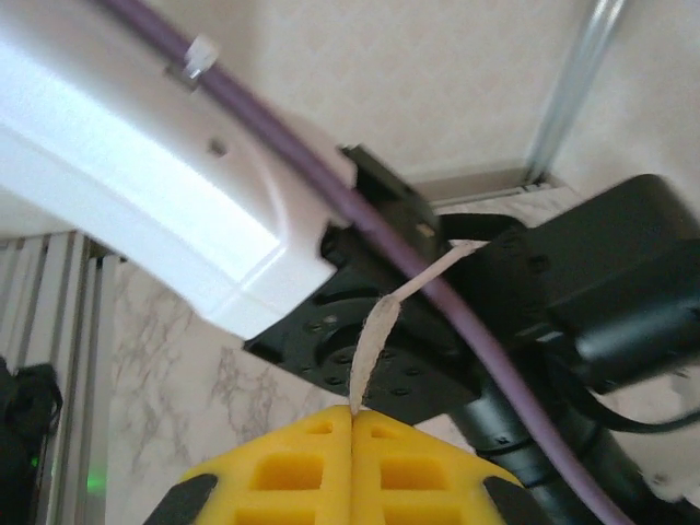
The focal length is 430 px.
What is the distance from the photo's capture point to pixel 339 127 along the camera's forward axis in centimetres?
59.0

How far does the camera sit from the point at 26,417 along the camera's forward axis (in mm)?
380

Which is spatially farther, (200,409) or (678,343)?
(200,409)

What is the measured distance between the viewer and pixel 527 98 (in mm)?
667

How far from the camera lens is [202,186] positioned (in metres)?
0.099

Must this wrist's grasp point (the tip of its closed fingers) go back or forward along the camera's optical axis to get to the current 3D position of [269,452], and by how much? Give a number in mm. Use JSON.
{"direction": "back", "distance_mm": 22}

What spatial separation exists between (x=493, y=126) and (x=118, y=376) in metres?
0.624

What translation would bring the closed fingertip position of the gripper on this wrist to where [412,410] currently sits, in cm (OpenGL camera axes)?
(2.2, -1.6, -6.1)

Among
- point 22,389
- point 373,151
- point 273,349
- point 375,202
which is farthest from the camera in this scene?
point 373,151

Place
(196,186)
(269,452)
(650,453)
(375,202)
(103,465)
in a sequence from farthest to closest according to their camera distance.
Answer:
(103,465)
(650,453)
(375,202)
(196,186)
(269,452)

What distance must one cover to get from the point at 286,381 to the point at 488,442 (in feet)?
0.963

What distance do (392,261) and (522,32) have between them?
0.593 m

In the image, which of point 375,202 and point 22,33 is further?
point 375,202

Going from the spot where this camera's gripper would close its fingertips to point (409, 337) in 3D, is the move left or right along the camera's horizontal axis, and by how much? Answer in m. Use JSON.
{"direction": "right", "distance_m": 0.018}

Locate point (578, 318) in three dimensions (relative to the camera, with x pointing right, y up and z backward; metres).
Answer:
(0.075, -0.017, -0.141)

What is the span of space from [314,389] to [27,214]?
42.3 cm

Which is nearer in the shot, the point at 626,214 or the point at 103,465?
the point at 626,214

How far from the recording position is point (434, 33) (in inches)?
21.34

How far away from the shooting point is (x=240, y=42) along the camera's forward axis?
47.3 cm

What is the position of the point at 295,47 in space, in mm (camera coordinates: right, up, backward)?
(-63, 254, -497)

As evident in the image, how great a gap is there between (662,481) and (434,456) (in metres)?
0.172

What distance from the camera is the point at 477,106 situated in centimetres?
64.7

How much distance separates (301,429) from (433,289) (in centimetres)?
6.7

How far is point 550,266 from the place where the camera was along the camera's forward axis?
14.9 cm

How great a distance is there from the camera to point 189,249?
10.6 centimetres

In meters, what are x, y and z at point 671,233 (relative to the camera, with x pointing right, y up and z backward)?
(0.095, 0.010, -0.126)

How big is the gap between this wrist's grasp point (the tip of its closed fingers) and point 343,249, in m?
0.048
